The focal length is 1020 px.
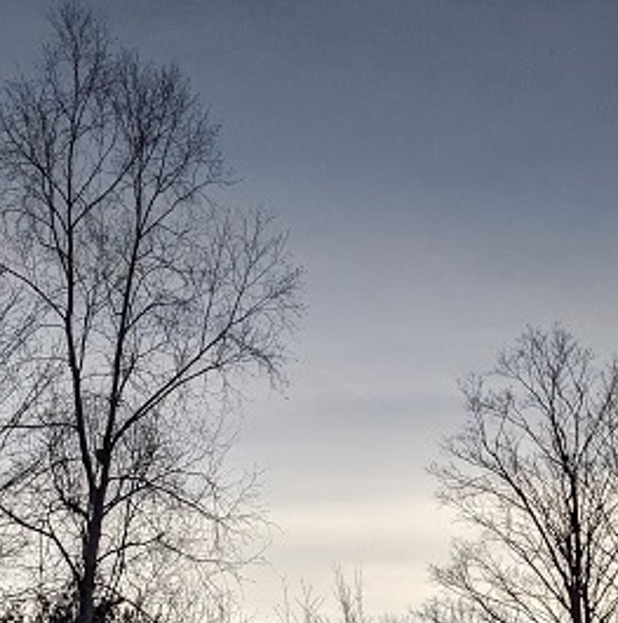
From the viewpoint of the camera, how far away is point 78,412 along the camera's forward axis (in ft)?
49.6

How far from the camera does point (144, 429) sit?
15.3 metres

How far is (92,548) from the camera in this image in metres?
14.3

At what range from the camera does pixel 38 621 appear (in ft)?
75.5
